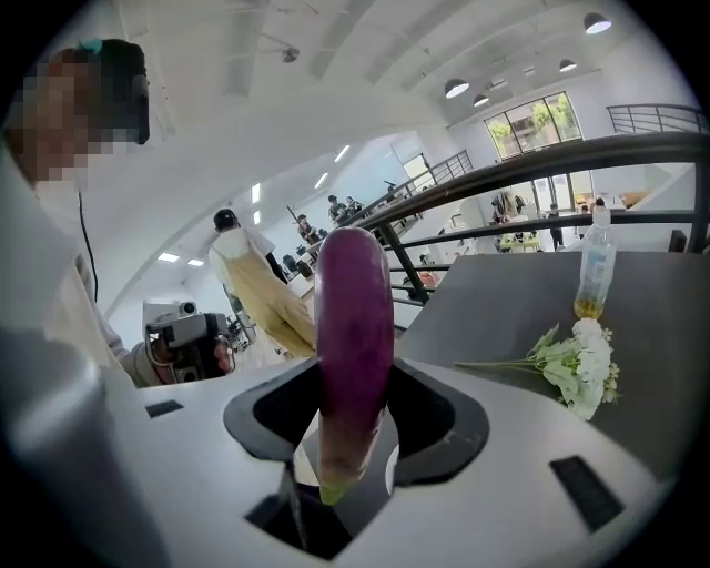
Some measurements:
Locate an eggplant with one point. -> (353, 332)
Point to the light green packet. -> I'd need a view that shows the light green packet, and this one doesn't.
